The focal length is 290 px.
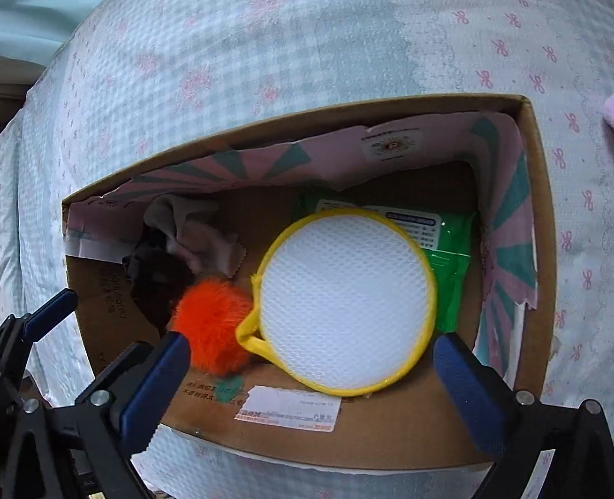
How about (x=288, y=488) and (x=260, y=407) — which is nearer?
(x=260, y=407)

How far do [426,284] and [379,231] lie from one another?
3.9 cm

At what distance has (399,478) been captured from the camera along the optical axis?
20.3cm

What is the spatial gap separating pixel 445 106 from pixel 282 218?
14.7 centimetres

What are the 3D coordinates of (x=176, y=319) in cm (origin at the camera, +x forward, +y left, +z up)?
(19.9, 10.0, -5.3)

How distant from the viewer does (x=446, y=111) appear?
0.308 ft

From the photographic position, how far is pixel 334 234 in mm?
163

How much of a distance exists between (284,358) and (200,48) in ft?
0.986

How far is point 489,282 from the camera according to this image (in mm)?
149

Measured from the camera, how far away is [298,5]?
0.634 ft

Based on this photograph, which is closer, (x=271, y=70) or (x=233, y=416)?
(x=233, y=416)

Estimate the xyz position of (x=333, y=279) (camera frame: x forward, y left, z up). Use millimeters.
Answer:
(163, -15, -17)

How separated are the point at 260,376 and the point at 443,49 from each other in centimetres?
28.9

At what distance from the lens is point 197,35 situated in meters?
0.232

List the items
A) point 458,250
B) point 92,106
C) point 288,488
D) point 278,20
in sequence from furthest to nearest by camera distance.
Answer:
1. point 92,106
2. point 288,488
3. point 278,20
4. point 458,250

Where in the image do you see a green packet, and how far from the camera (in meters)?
[451, 266], 0.158 meters

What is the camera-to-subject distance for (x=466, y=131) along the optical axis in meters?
0.110

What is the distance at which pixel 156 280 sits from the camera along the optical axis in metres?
0.218
